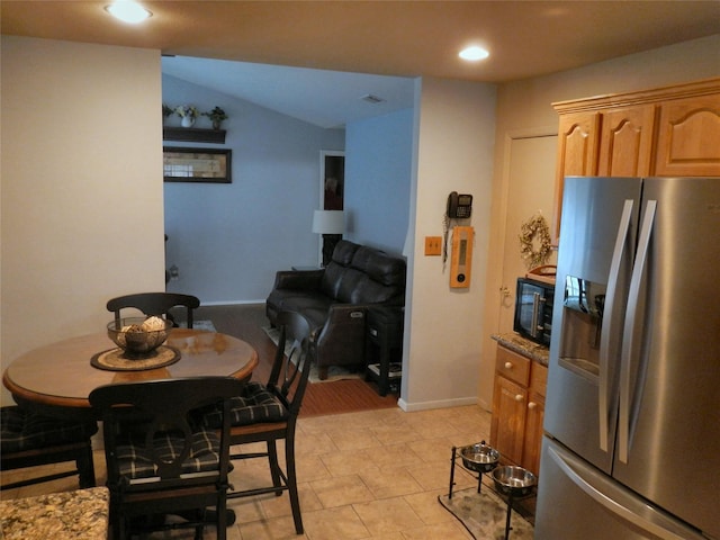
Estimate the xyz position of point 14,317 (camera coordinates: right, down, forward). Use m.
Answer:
(-1.93, 0.27, 3.25)

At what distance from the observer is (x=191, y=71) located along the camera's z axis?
6.53 meters

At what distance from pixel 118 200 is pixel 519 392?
98.1 inches

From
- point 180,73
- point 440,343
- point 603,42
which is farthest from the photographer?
point 180,73

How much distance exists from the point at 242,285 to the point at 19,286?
14.8 ft

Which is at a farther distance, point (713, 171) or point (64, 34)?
point (64, 34)

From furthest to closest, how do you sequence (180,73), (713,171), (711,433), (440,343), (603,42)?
1. (180,73)
2. (440,343)
3. (603,42)
4. (713,171)
5. (711,433)

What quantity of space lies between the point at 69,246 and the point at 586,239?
2.73m

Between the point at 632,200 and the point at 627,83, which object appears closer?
the point at 632,200

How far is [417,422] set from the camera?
4.07 m

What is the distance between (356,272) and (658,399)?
412 cm

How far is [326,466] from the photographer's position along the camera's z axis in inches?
134

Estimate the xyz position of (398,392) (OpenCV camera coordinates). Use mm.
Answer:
(308, 968, 4621)

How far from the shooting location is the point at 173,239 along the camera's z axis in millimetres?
7328

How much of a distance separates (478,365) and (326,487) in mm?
1669

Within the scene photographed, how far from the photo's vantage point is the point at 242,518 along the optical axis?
2.85m

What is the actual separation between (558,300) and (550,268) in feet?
3.80

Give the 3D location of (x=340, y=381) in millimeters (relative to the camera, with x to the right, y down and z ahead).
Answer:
(-164, 932, 4852)

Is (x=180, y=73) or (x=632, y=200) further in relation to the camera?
(x=180, y=73)

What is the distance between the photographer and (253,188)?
757 cm

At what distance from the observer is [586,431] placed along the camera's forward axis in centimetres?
224

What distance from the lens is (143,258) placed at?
346cm

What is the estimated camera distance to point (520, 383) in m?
3.13
